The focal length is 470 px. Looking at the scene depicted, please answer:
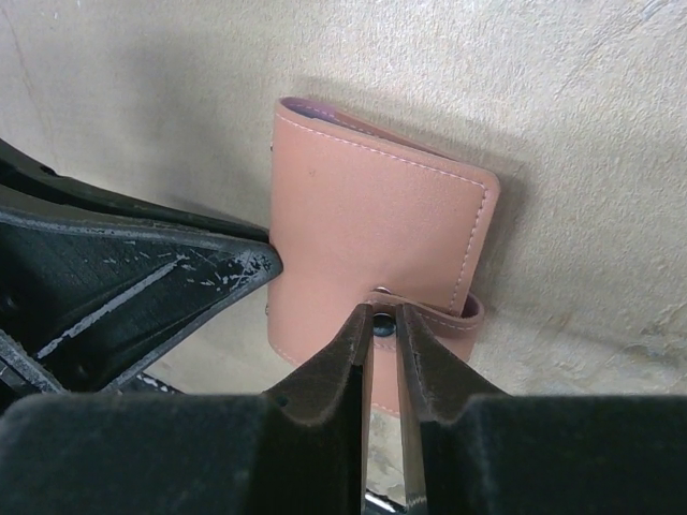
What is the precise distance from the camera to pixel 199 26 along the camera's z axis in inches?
6.75

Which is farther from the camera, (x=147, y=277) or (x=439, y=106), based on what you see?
(x=147, y=277)

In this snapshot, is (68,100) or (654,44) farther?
(68,100)

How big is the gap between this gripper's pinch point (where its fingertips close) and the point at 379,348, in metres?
0.021

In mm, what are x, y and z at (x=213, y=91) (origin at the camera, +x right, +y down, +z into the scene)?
(-48, -62, 181)

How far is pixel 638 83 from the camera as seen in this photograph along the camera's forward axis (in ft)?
0.336

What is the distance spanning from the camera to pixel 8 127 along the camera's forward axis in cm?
28.3

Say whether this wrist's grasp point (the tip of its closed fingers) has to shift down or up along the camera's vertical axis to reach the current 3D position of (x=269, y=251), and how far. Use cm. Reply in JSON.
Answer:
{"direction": "up", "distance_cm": 2.0}

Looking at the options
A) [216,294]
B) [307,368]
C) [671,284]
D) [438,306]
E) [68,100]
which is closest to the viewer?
[307,368]

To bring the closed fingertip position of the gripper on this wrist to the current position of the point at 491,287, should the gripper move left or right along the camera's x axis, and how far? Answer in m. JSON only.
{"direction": "right", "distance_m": 0.035}

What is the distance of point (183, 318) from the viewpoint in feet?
0.552

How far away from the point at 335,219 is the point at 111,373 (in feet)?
0.295

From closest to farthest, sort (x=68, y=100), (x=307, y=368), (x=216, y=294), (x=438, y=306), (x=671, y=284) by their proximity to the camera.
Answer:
(x=307, y=368)
(x=671, y=284)
(x=438, y=306)
(x=216, y=294)
(x=68, y=100)

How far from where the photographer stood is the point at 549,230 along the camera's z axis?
12.9 centimetres

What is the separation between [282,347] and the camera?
0.657ft

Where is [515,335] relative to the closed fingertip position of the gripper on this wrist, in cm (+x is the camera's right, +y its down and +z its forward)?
(4.4, 0.8, 0.0)

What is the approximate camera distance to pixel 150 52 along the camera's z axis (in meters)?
0.191

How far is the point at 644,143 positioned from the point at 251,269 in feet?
0.419

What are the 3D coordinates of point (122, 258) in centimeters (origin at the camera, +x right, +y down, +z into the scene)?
(-7.0, 0.0, 15.6)

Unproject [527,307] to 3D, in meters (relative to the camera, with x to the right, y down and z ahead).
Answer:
(0.058, 0.016, 0.143)

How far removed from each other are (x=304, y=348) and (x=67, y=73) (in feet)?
0.555

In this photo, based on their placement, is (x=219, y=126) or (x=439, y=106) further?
(x=219, y=126)

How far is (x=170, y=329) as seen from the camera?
16.6 centimetres

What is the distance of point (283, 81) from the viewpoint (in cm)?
16.0

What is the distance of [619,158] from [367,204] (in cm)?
7.0

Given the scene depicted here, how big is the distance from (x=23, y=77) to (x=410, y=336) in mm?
252

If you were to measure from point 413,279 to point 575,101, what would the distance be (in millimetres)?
67
